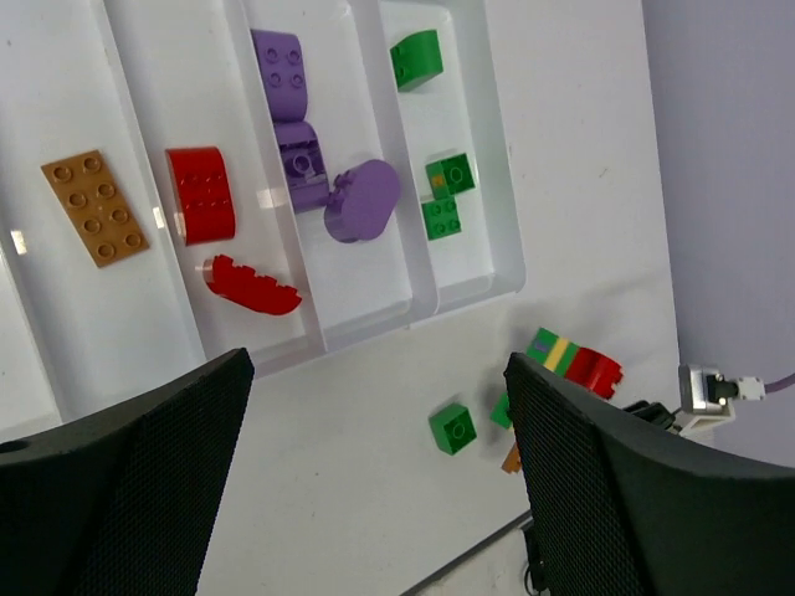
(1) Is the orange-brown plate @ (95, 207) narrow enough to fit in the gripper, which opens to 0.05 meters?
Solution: yes
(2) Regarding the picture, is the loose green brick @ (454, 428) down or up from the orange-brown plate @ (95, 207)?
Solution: down
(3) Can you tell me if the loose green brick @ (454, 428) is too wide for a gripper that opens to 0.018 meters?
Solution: yes
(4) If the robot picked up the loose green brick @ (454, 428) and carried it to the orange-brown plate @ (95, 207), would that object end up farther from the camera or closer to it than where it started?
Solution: closer
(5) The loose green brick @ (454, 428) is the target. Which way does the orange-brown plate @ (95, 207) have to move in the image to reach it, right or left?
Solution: right
